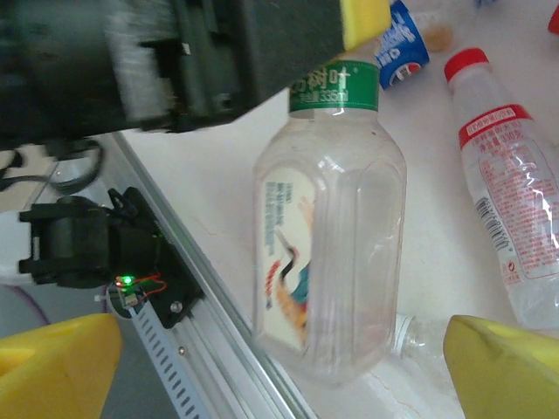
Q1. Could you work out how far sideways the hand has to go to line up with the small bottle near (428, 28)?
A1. right 11.9 centimetres

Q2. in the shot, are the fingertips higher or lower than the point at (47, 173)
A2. lower

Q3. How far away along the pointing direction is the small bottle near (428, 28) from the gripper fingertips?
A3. 24.7 centimetres

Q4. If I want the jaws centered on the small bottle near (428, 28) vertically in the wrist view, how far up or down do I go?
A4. up 8.0 centimetres

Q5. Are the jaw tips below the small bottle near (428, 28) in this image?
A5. yes

